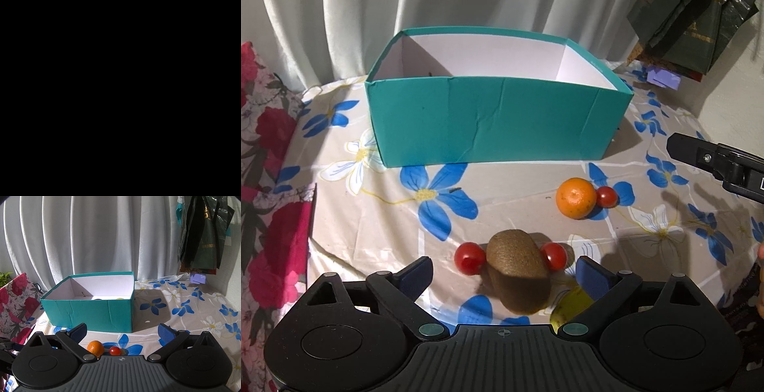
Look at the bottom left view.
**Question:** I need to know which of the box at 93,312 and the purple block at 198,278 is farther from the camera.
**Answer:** purple block

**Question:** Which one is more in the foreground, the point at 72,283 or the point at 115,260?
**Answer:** point at 72,283

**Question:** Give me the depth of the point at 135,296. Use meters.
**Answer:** 0.468

